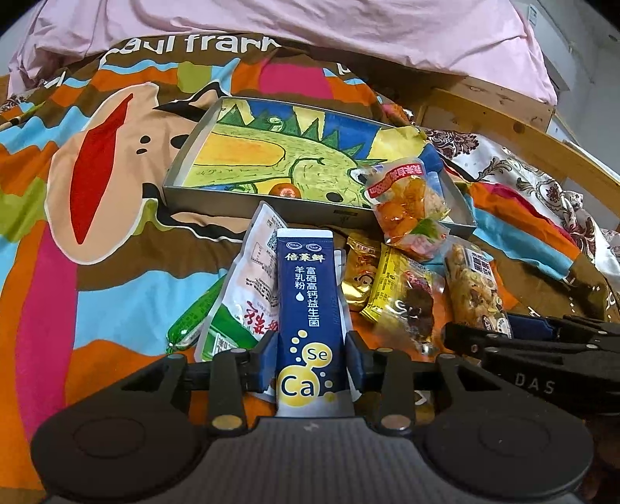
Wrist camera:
Query: Point to the green sausage stick, then give the depth in millimeters.
Result: (192, 316), 162 millimeters
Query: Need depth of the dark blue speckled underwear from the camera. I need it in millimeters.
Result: Can't see any dark blue speckled underwear
Query: Could you figure out which of the blue milk-powder sachet and the point at (306, 173) is farther away?
Result: The point at (306, 173)
Query: Find the orange candy bag. Give the pixel, then the depth in millimeters.
Result: (407, 202), 257 millimeters
